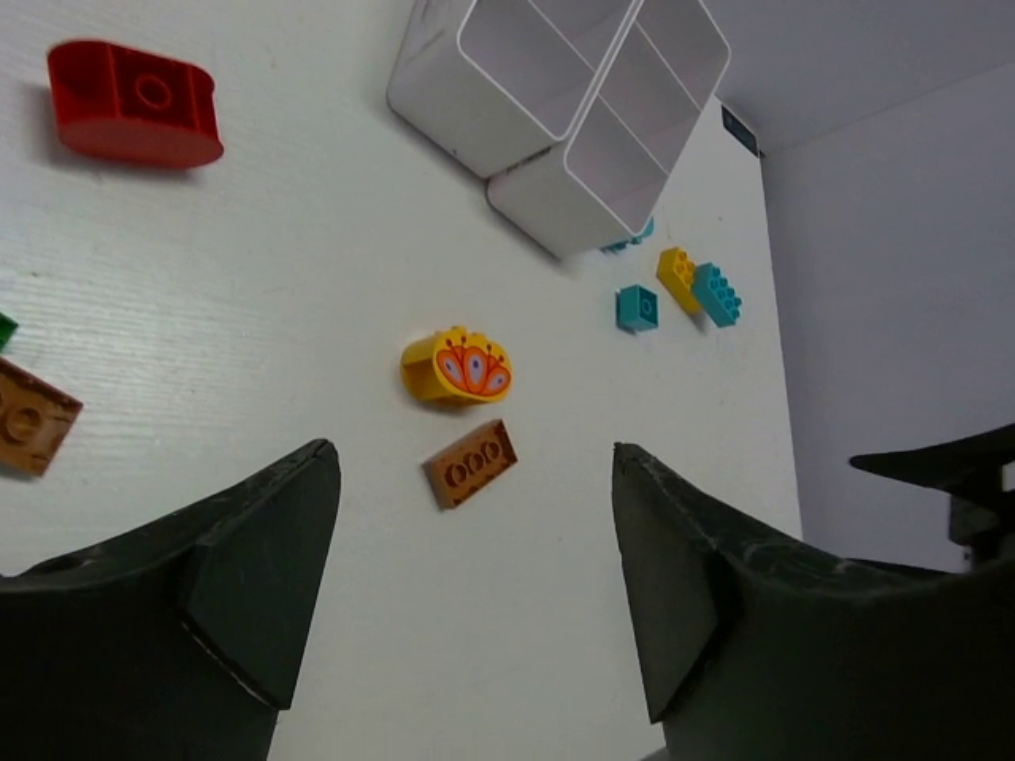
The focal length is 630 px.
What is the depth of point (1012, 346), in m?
0.690
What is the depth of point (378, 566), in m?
0.340
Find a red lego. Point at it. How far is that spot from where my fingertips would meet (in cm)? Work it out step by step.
Where the fingertips would meet: pixel (473, 456), depth ≈ 14.9 cm
Red lego: pixel (135, 107), depth ≈ 24.6 cm
Ahead = object depth - fingertip depth = 24.6 - 14.9 = 9.7 cm
Right of the fingertips ≈ -13.9 cm
Down from the fingertips ≈ -12.9 cm
Total distance = sqrt(ahead^2 + right^2 + down^2) = sqrt(9.7^2 + (-13.9)^2 + (-12.9)^2) = 21.3 cm
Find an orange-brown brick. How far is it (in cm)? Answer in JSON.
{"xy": [478, 458], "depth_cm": 39.2}
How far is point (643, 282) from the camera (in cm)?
58.3
